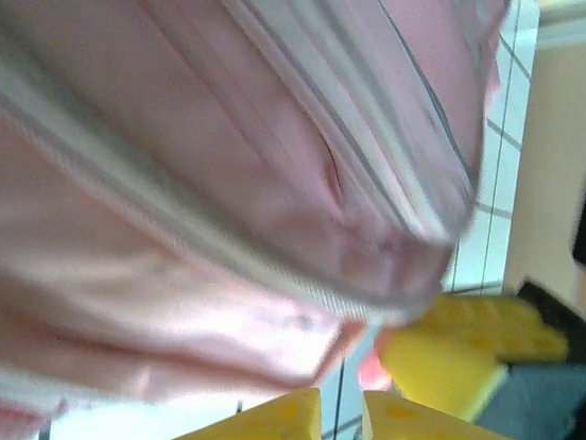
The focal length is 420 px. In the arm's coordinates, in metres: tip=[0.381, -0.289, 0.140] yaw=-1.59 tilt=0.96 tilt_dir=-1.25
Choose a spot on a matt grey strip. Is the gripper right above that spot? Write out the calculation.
Matt grey strip: at (44, 436)
Going straight down, the gripper lands at: (83, 305)
Error right in the picture ≈ -0.019 m
Error up in the picture ≈ -0.050 m
Picture right, in the arm's axes = (cos(yaw), sin(yaw)) = (cos(-1.59), sin(-1.59)) = (-0.019, -1.000)
Picture up, in the arm's axes = (-sin(yaw), cos(yaw)) = (1.000, -0.019)
Move = error right * picture right + error up * picture up = -0.019 * (-0.019, -1.000) + (-0.050) * (1.000, -0.019) = (-0.050, 0.020) m
Goal = tip + move = (0.381, -0.289) + (-0.050, 0.020) = (0.331, -0.269) m
Distance to move = sqrt((-0.050)^2 + 0.020^2) = 0.054 m
Lined up (within 0.02 m)? 0.054 >= 0.02, so no
